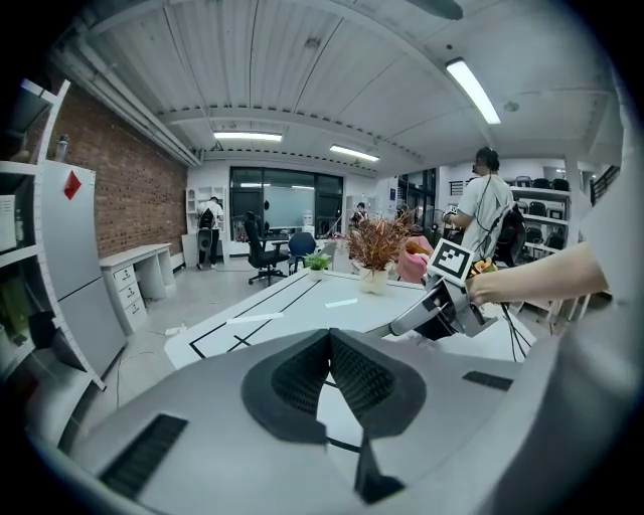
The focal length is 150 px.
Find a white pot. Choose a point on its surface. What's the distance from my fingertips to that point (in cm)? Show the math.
Where the fingertips would meet: pixel (336, 324), depth: about 11.0 cm
White pot: pixel (372, 282), depth: about 44.8 cm
Ahead = object depth - fingertip depth = 44.8 - 11.0 = 33.8 cm
Right of the fingertips: about 13.3 cm
Down from the fingertips: about 2.9 cm
Distance = sqrt(ahead^2 + right^2 + down^2) = sqrt(33.8^2 + 13.3^2 + 2.9^2) = 36.4 cm
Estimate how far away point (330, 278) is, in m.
0.58
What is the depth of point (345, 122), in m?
2.24
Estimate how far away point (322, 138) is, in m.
2.90
